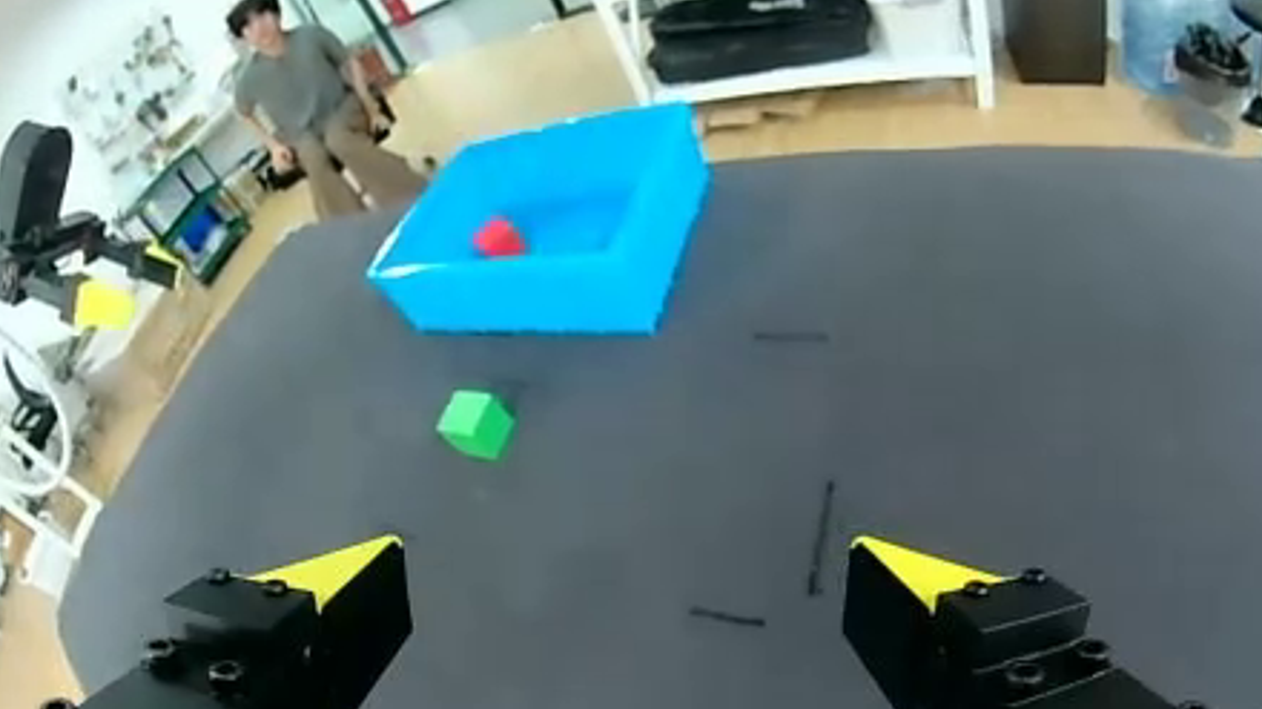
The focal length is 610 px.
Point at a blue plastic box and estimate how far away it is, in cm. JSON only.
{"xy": [606, 188], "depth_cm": 49.8}
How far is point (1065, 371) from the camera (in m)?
0.261
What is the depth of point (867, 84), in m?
1.778
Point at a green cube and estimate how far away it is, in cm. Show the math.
Location: (480, 429)
Edge pixels: (445, 407), (509, 439)
Apparent size = √((509 − 445)² + (439 − 407)²) = 72 px
Actual size ≈ 4.5 cm
Depth = focal length × actual size ÷ apparent size = 610 × 4.5 ÷ 72 = 38.1 cm
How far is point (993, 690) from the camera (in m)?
0.059
